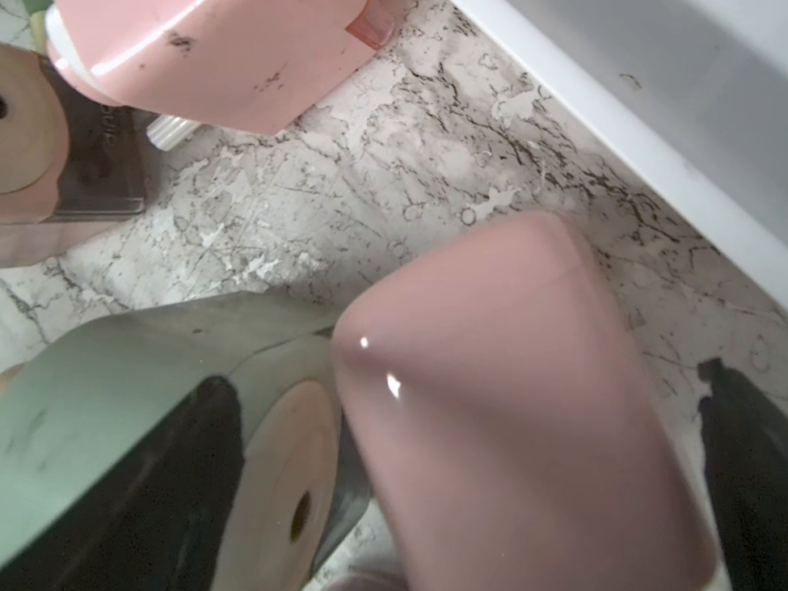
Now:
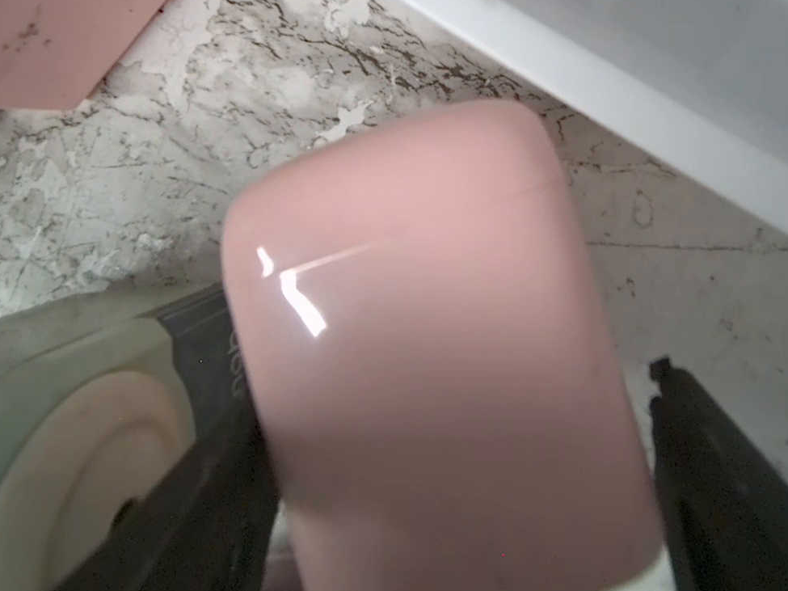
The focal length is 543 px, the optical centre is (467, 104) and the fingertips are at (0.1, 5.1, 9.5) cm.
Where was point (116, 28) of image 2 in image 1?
[325, 80]
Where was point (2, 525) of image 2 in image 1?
[241, 486]
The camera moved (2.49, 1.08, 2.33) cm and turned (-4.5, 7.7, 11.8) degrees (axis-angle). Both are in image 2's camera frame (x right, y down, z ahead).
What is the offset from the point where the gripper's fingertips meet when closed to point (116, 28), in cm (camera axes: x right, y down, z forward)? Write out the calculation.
Same point in image 1: (325, 80)
Lens distortion: small
With the camera's turn undone = (325, 80) rotated by (4.5, -7.7, -11.8) degrees = (237, 74)
Shift in x = 237 - 116 = 121 px
Pixels from centre = 237 - 467 = -230 px
Depth = (focal length * move right - pixels from centre * move ahead) / shift = (543 * 2.49 - (-230) * 2.33) / 121 = (1352.07 - (-535.9)) / 121 = 1887.97 / 121 = 15.6 cm
Right of the camera ~ -10.1 cm
Down from the camera ~ -2.0 cm
Offset = (right, down, depth) - fingertips = (-10.1, -2.0, 15.6) - (0.1, 5.1, 9.5) = (-10.2, -7.1, 6.1) cm
Between the fingers? no
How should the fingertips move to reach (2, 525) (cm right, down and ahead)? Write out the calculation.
Same point in image 1: (241, 486)
Lens distortion: small
With the camera's turn undone = (241, 486) rotated by (4.5, -7.7, -11.8) degrees = (247, 489)
Shift in x = 247 - 2 = 245 px
Pixels from centre = 247 - 467 = -220 px
Depth = (focal length * move right - pixels from centre * move ahead) / shift = (543 * 2.49 - (-220) * 2.33) / 245 = (1352.07 - (-512.6)) / 245 = 1864.67 / 245 = 7.6 cm
Right of the camera ~ -6.5 cm
Down from the camera ~ 5.5 cm
Offset = (right, down, depth) - fingertips = (-6.5, 5.5, 7.6) - (0.1, 5.1, 9.5) = (-6.6, 0.4, -1.9) cm
Between the fingers? no
